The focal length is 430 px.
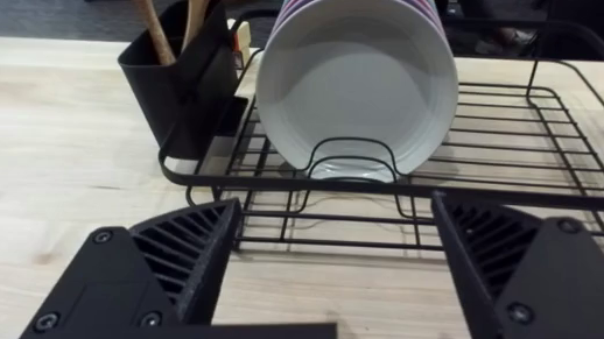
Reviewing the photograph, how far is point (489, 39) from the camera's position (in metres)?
2.425

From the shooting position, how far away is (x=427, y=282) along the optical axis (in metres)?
0.331

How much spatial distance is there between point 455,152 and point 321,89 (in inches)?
6.63

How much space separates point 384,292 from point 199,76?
24.2 centimetres

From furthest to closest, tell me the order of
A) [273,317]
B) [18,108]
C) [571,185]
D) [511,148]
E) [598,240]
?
1. [18,108]
2. [511,148]
3. [571,185]
4. [598,240]
5. [273,317]

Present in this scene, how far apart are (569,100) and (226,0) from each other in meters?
2.838

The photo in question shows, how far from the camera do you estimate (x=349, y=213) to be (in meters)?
0.387

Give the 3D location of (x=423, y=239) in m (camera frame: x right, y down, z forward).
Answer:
(0.105, 0.060, 0.361)

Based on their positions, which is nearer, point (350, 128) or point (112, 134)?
point (350, 128)

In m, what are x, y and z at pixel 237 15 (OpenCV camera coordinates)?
(-0.435, -1.047, 2.918)

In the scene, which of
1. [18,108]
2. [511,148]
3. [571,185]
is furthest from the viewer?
[18,108]

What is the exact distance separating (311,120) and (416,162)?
10.5cm

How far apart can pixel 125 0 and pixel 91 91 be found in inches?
114.79

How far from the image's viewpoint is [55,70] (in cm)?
60.8

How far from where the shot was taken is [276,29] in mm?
350

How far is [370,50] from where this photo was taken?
0.364 m

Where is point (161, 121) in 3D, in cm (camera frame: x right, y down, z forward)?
(-11.9, -4.1, 37.3)

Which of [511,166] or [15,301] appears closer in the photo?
[15,301]

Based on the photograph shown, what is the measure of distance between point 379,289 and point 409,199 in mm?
103

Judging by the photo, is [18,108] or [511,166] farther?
[18,108]

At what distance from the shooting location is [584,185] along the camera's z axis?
1.316ft

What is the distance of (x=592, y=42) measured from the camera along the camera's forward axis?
1.466 ft

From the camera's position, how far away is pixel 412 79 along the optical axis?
0.371 m
